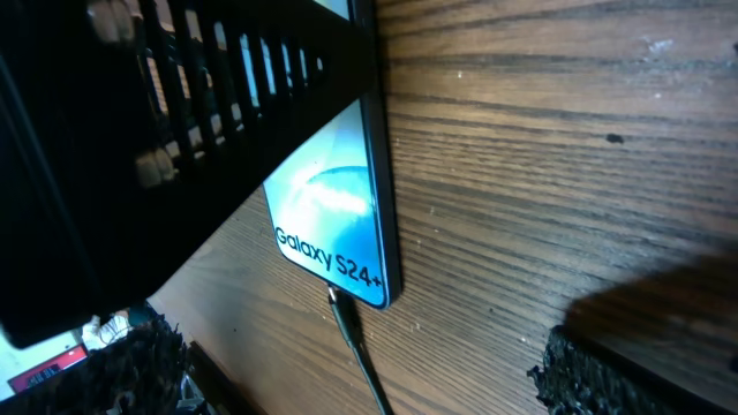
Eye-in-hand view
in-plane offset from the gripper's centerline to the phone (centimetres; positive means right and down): -1.4, -1.8
